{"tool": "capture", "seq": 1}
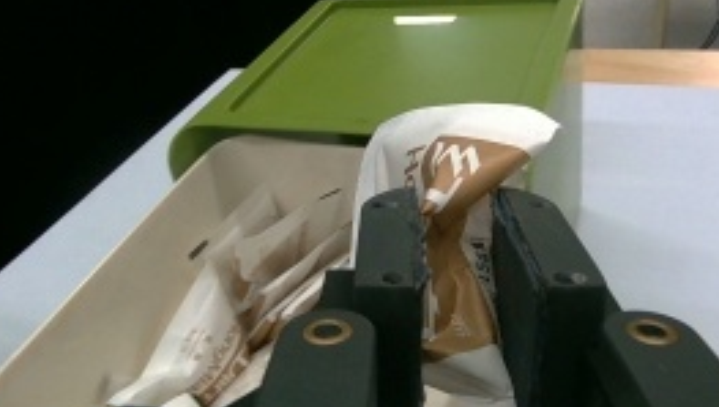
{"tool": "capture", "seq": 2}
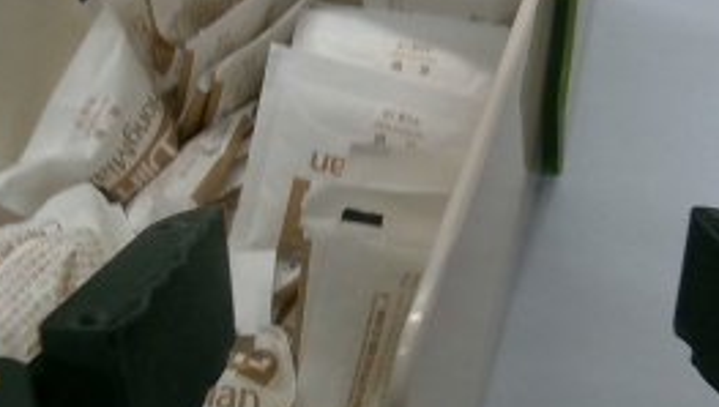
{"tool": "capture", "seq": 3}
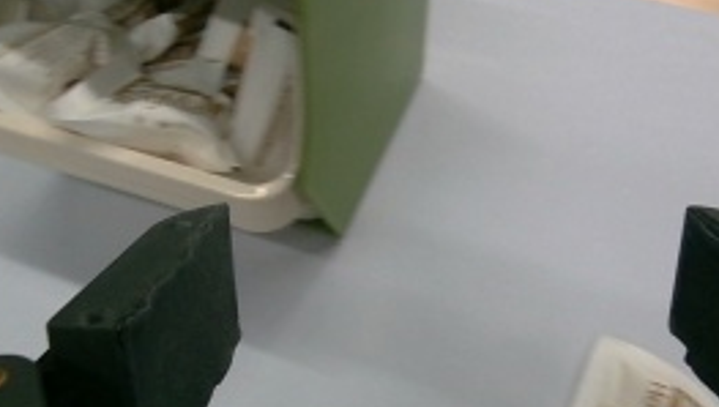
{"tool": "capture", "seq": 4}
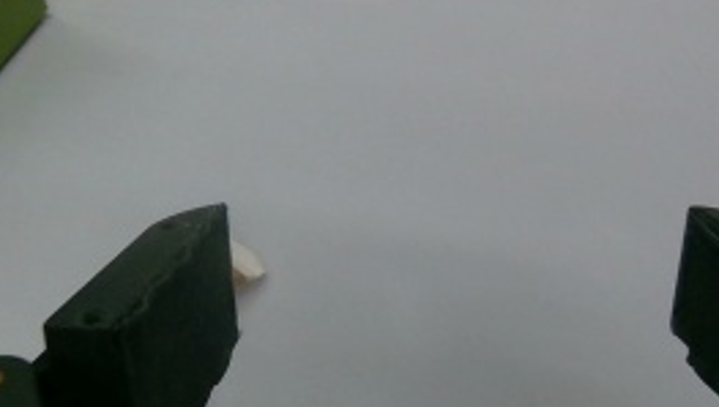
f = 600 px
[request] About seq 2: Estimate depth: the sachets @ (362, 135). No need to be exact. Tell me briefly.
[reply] The sachets @ (362, 135) sits about 0.14 m away.
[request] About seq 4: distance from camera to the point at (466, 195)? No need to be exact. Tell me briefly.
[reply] 0.25 m, roughly.
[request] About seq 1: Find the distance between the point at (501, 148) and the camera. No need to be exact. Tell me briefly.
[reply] Looks like 0.11 m.
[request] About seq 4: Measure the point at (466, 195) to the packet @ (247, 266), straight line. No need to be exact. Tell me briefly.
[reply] Best guess: 0.09 m.
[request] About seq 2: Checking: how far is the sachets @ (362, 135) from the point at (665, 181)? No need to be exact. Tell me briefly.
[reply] That's roughly 0.12 m.
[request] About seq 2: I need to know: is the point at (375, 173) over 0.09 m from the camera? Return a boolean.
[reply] true
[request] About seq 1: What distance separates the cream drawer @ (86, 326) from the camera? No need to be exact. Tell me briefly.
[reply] It's roughly 0.20 m from the lens.
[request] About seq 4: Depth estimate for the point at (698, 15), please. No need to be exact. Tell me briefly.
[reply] I'd say 0.33 m.
